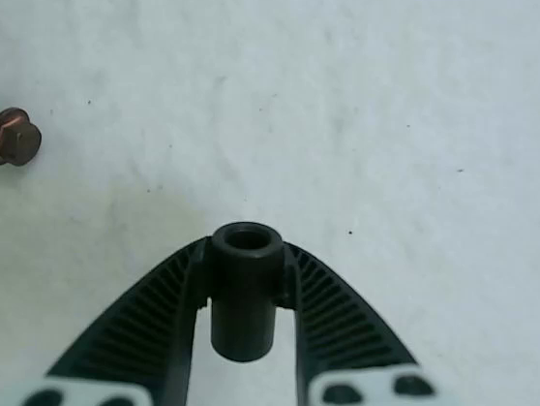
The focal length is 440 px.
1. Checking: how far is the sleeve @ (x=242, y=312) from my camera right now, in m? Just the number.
0.121
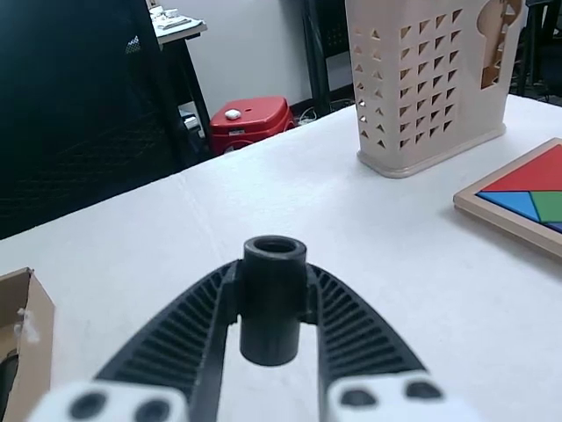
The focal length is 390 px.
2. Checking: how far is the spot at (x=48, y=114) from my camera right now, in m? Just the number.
0.648
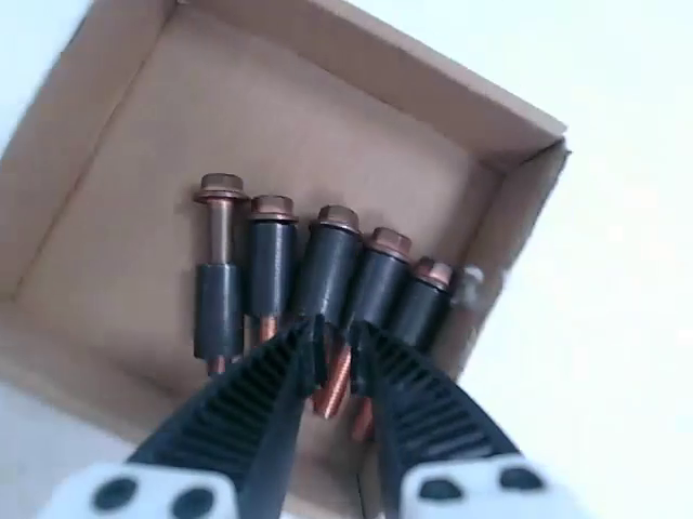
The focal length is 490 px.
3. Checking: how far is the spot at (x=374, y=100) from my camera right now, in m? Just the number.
0.200
